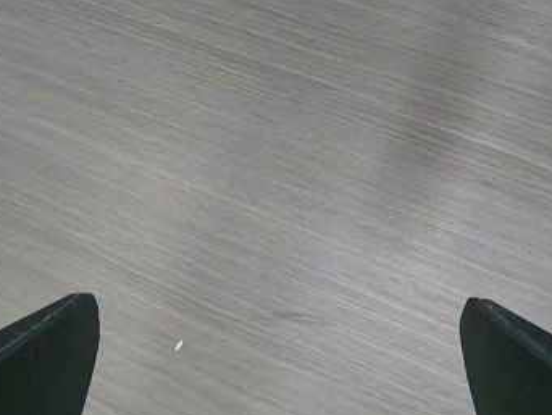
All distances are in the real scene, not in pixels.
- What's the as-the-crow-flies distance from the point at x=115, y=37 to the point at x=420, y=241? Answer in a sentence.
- A straight line from the point at x=115, y=37 to the point at x=420, y=241 would be 223 mm long.
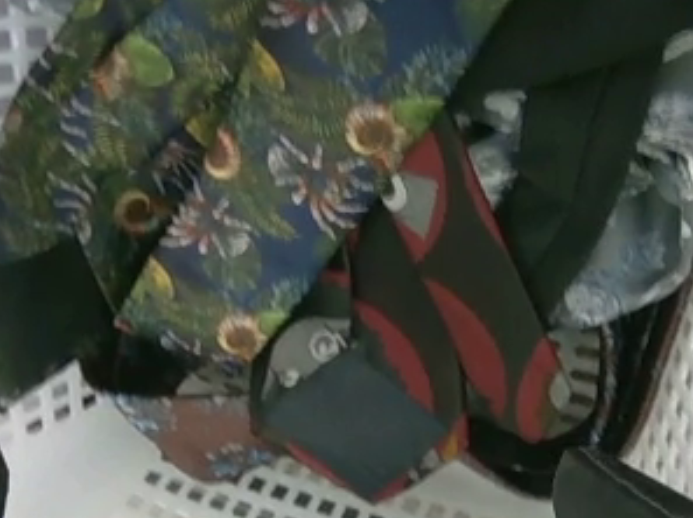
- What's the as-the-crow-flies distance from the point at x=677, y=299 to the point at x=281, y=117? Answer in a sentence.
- A straight line from the point at x=677, y=299 to the point at x=281, y=117 would be 128 mm long.
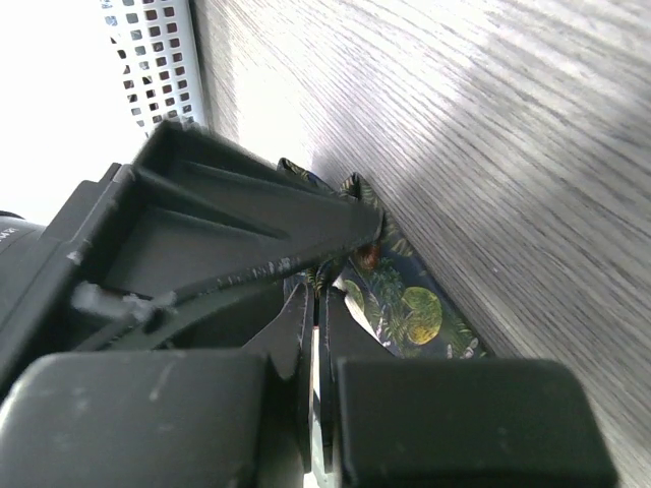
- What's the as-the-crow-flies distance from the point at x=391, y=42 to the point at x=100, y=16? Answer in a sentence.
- A straight line from the point at x=391, y=42 to the point at x=100, y=16 would be 239 mm long.
